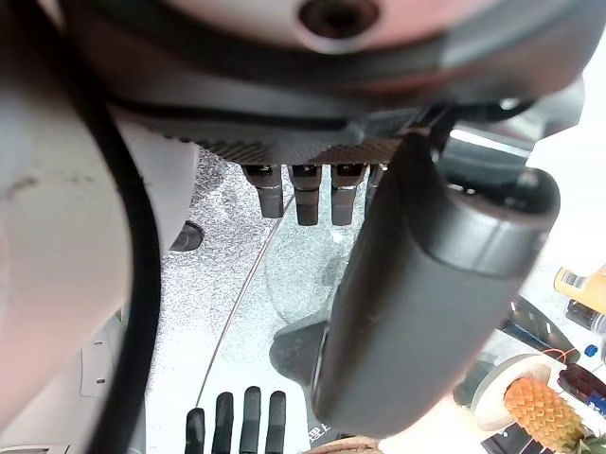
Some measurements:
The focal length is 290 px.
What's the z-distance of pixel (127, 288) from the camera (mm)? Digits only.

73

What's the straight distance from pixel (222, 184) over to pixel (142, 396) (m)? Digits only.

0.616

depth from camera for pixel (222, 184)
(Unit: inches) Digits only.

25.3

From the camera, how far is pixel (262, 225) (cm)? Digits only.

70.4

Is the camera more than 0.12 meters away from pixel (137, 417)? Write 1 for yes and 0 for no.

0

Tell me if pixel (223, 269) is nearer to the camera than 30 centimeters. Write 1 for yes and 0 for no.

0

